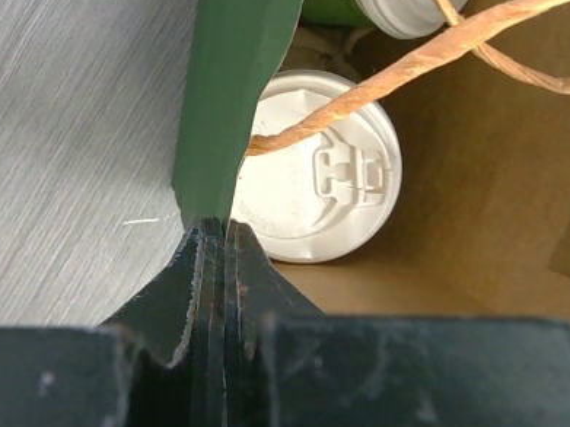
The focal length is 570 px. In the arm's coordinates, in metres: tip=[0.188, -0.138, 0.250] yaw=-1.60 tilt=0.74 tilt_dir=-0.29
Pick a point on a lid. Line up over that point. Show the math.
Lid: at (315, 198)
Going straight down, the gripper lands at: (140, 129)
Gap right in the image ~ 0.064 m
Gap up in the image ~ -0.017 m
Image right, in the arm's axes = (cos(yaw), sin(yaw)) = (cos(-1.60), sin(-1.60)) = (-0.029, -1.000)
Image up, in the arm's axes = (-sin(yaw), cos(yaw)) = (1.000, -0.029)
Move = gap right * image right + gap up * image up = 0.064 * (-0.029, -1.000) + (-0.017) * (1.000, -0.029) = (-0.019, -0.064) m
Target = tip + move = (0.188, -0.138) + (-0.019, -0.064) = (0.169, -0.202) m
Length of the move = sqrt((-0.019)**2 + (-0.064)**2) = 0.067 m
Lined up before the move (within 0.02 m)? 0.067 >= 0.02, so no
